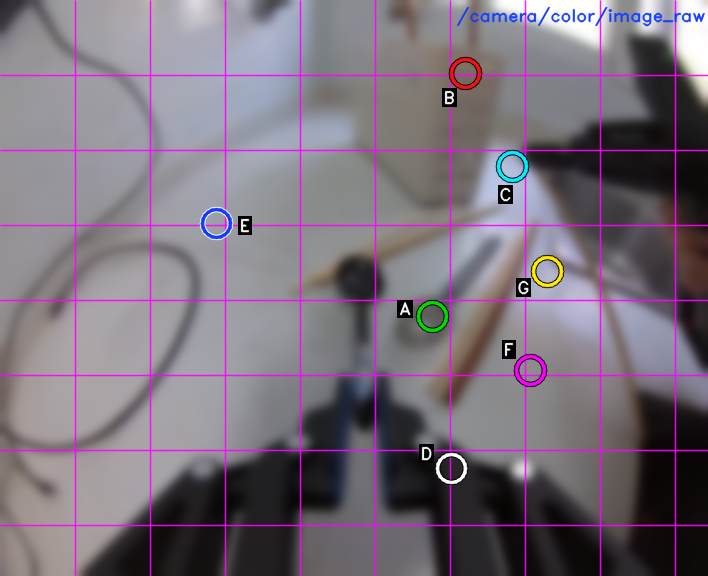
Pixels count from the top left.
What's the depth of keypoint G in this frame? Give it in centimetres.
24.4 cm
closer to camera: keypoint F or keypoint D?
Keypoint D
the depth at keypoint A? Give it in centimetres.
20.3 cm
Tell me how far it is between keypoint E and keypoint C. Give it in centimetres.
41.5 cm
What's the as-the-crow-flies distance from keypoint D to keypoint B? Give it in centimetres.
27.3 cm
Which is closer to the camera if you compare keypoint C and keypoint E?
Keypoint E
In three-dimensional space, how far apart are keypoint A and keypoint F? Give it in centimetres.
8.0 cm
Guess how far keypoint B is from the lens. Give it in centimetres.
19.9 cm
